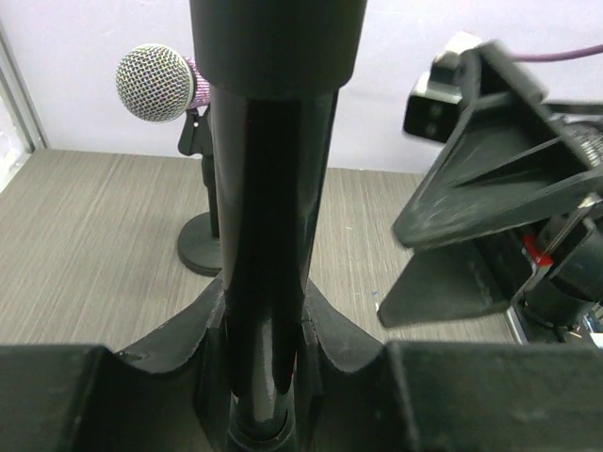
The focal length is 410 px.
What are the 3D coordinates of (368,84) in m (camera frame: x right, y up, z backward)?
(0.099, 0.212, -0.618)

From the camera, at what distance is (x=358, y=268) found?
1.761ft

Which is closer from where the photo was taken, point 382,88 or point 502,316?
point 502,316

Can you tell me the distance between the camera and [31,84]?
60.2 cm

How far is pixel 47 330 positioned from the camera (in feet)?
1.40

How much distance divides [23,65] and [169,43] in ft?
0.77

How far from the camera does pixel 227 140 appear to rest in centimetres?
6.6

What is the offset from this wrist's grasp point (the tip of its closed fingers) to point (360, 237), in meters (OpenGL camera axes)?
(0.095, 0.002, -0.428)

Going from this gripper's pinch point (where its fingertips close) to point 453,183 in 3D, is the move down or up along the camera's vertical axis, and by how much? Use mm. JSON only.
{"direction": "up", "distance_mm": 37}

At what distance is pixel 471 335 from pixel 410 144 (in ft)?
1.10

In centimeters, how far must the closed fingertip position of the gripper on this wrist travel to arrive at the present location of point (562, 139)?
13.9

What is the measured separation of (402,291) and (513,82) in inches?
5.00

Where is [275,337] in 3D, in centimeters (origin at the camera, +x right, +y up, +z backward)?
(-0.6, -2.7, -9.9)

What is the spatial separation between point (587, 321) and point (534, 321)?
2.33 inches

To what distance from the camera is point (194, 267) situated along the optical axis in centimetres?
50.0

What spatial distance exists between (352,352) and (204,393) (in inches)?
1.25

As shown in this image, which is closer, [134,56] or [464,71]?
[464,71]

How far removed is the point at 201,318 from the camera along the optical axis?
91mm

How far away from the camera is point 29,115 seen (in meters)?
0.63

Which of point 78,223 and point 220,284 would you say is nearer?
point 220,284

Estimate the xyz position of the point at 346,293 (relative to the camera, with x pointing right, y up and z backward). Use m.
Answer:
(0.054, -0.083, -0.507)

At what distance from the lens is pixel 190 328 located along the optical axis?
0.08 meters

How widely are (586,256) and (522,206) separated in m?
0.30

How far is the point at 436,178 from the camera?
0.18m

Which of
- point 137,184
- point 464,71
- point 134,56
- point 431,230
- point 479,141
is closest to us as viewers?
point 431,230

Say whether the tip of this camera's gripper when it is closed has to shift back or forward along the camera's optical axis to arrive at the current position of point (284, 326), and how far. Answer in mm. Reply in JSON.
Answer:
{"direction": "back", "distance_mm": 51}

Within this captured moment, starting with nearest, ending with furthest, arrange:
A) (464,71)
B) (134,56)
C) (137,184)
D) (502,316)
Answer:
(464,71)
(134,56)
(502,316)
(137,184)
